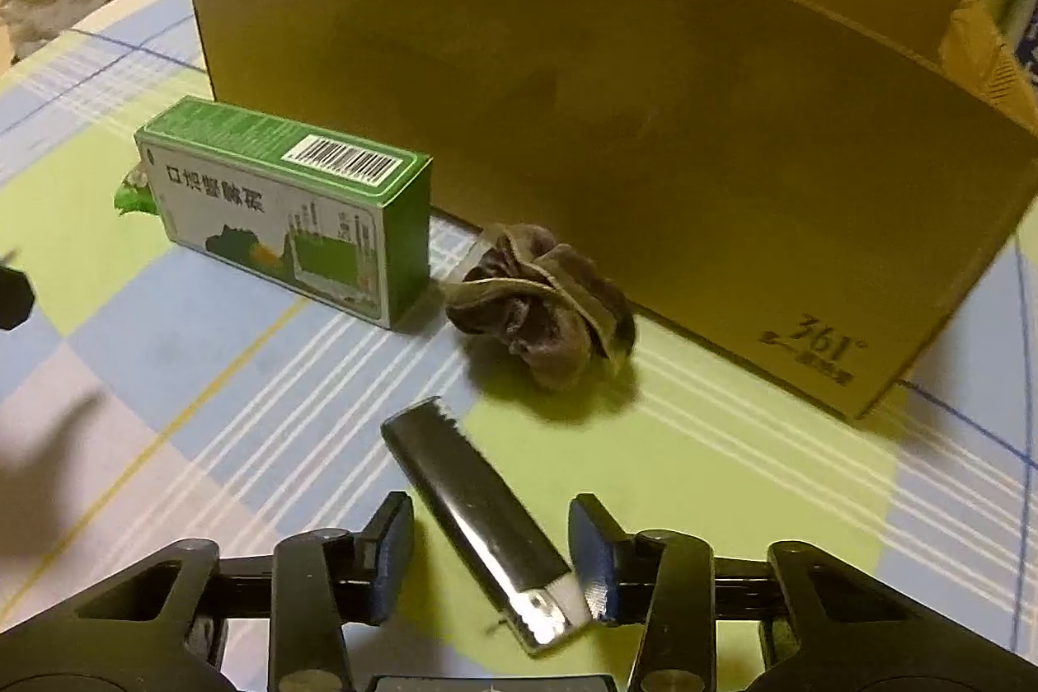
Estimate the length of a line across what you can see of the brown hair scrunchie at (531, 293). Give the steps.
Real size: about 5.4 cm
Edges: (478, 262), (623, 363)
Apparent size = sqrt((623 - 478)^2 + (363 - 262)^2) = 177 px
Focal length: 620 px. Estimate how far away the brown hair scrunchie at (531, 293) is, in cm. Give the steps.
Distance = focal length * real size / apparent size = 620 * 5.4 / 177 = 18.9 cm
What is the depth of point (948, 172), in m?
0.12
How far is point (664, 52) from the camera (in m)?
0.15
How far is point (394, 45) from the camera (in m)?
0.19
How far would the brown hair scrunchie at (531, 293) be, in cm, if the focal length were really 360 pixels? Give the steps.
Distance = focal length * real size / apparent size = 360 * 5.4 / 177 = 11.0 cm
